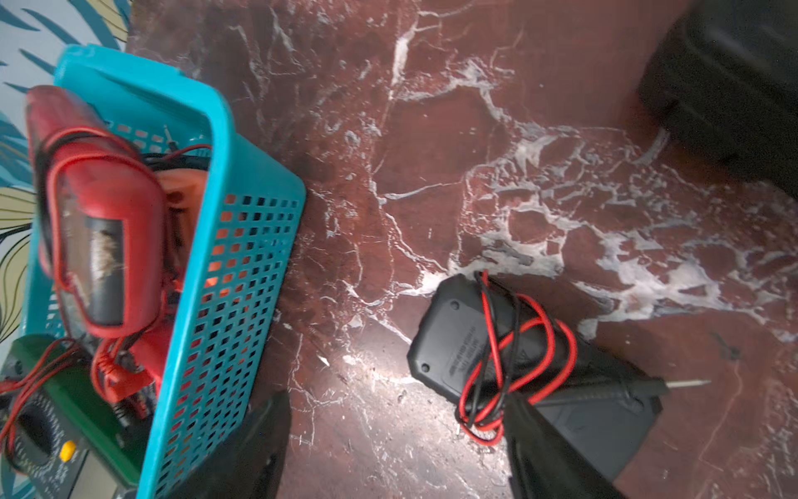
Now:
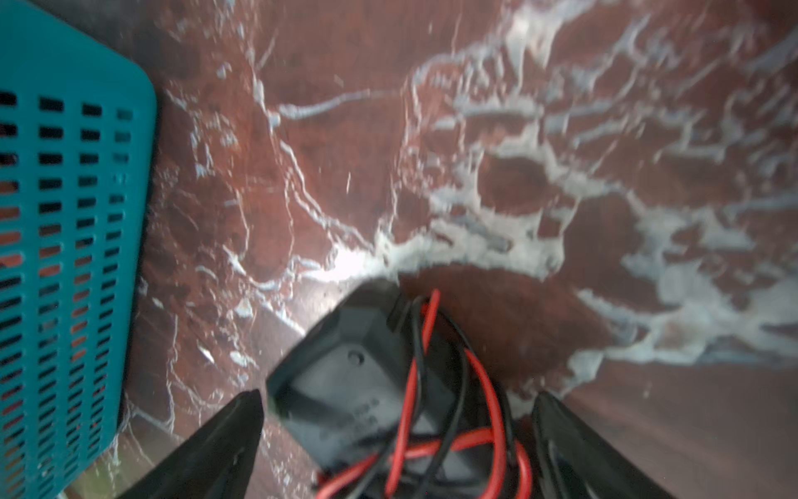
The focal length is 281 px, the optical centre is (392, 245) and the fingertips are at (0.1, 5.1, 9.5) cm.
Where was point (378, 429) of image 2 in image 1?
[481, 346]
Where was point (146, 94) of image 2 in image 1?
[302, 191]
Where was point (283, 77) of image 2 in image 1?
[388, 178]
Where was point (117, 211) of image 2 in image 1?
[278, 261]
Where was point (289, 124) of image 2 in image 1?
[392, 202]
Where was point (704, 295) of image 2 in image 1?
[645, 277]
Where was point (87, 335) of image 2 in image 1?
[248, 347]
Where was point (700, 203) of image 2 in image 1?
[630, 228]
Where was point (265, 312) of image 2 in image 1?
[371, 322]
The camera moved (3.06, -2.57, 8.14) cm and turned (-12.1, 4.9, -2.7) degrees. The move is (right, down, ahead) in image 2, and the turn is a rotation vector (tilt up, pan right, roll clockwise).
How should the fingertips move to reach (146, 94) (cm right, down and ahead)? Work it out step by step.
In image 1: (302, 191)
Lens distortion: small
With the camera's turn undone = (302, 191) rotated by (12.1, -4.9, 2.7) degrees = (272, 117)
Disparity in x = 272 - 146 = 126 px
Pixels from centre = 272 - 392 = -120 px
Depth = (focal length × move right - pixels from centre × move ahead) / disparity = (281 × 3.06 - (-120) × 8.14) / 126 = (859.86 - (-976.8)) / 126 = 1836.66 / 126 = 14.6 cm
Right of the camera ≈ -12.8 cm
Down from the camera ≈ -7.4 cm
From the fingertips = (right, down, depth) - fingertips = (-12.8, -7.4, 14.6) - (0.1, 5.1, 9.5) = (-12.9, -12.5, 5.1) cm
Between the fingers? no
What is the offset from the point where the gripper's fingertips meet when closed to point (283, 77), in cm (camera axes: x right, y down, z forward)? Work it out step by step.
In image 1: (388, 178)
Lens distortion: small
With the camera's turn undone = (388, 178) rotated by (12.1, -4.9, 2.7) degrees = (367, 110)
Disparity in x = 367 - 283 = 84 px
Pixels from centre = 367 - 392 = -25 px
Depth = (focal length × move right - pixels from centre × move ahead) / disparity = (281 × 3.06 - (-25) × 8.14) / 84 = (859.86 - (-203.5)) / 84 = 1063.36 / 84 = 12.7 cm
Right of the camera ≈ -4.9 cm
Down from the camera ≈ -7.1 cm
From the fingertips = (right, down, depth) - fingertips = (-4.9, -7.1, 12.7) - (0.1, 5.1, 9.5) = (-5.0, -12.2, 3.2) cm
Between the fingers? no
